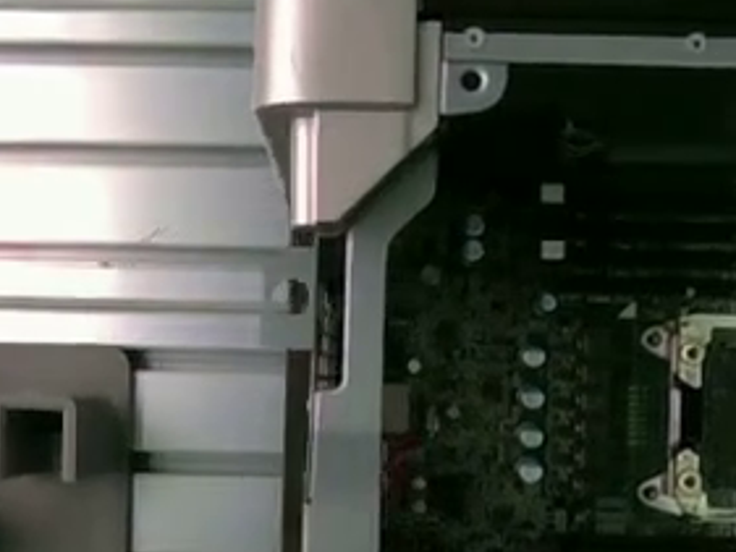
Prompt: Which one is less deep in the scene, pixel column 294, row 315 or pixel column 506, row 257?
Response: pixel column 294, row 315

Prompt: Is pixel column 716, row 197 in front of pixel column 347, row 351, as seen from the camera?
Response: nope

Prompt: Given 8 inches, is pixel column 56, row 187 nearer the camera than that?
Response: nope

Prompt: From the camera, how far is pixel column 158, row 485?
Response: 15.5 inches

